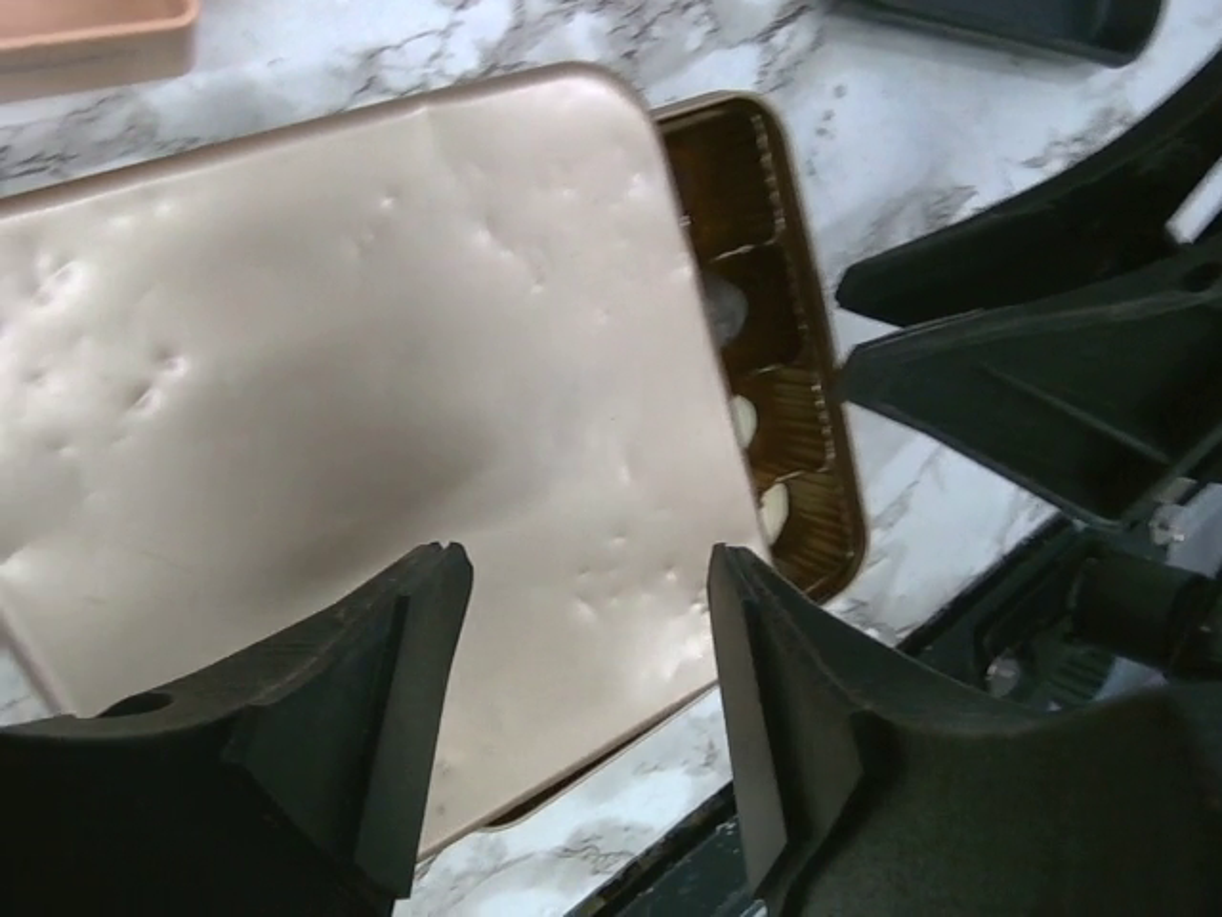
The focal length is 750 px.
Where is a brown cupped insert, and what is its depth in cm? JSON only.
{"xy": [728, 151], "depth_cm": 23.3}
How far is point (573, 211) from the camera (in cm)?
19.8
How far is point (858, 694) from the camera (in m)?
0.074
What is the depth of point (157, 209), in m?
0.152
